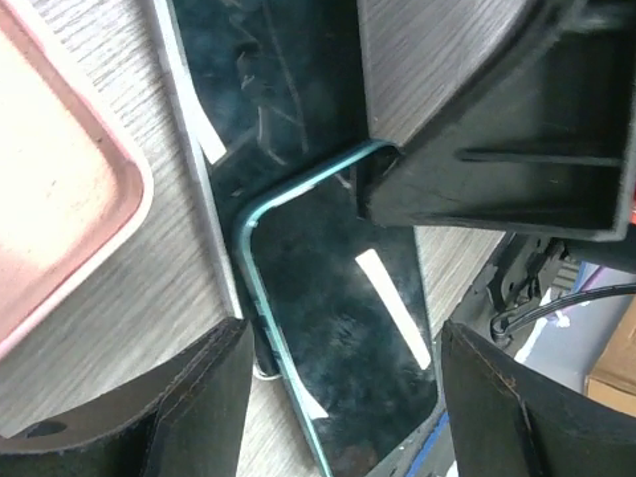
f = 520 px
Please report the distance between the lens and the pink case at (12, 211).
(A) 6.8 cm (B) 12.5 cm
B
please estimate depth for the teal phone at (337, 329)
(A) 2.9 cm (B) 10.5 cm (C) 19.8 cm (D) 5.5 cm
C
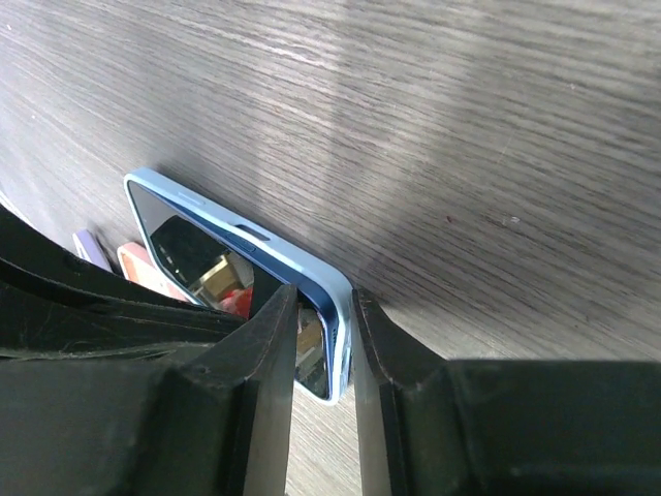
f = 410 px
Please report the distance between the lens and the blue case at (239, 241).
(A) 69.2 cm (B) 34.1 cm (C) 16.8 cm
C
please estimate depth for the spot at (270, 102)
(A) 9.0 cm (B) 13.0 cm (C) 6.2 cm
B
